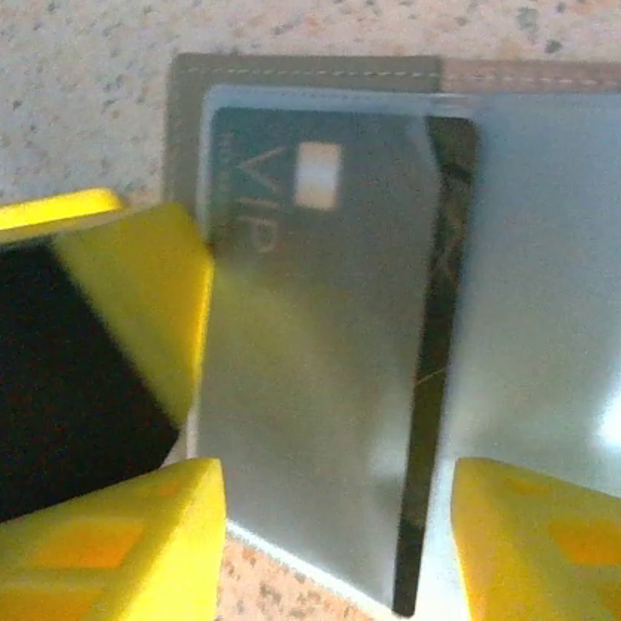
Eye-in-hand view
Which one are the fingertips closer to: the black credit card located at column 297, row 236 or the card holder located at column 311, row 65?
the black credit card

